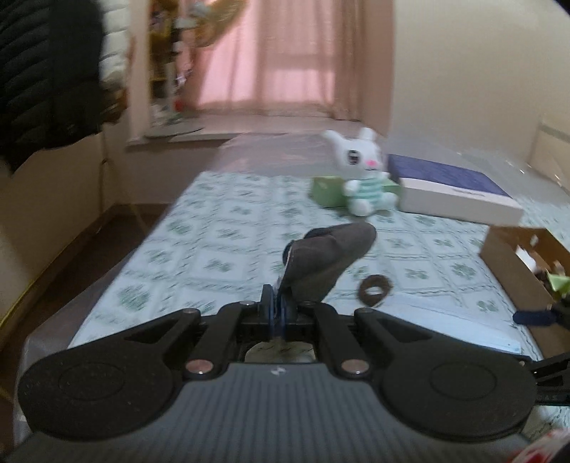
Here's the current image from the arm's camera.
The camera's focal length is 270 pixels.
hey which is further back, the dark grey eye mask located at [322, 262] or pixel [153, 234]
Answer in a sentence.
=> Between pixel [153, 234] and the dark grey eye mask located at [322, 262], the one that lies farther from the camera is pixel [153, 234].
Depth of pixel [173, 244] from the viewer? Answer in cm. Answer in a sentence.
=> Pixel [173, 244] appears at a camera distance of 40.3cm.
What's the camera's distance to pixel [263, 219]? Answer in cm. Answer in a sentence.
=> The z-distance from the camera to pixel [263, 219] is 49.2cm.
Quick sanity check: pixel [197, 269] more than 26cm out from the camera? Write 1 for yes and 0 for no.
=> 1
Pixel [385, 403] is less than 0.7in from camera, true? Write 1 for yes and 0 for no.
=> 0
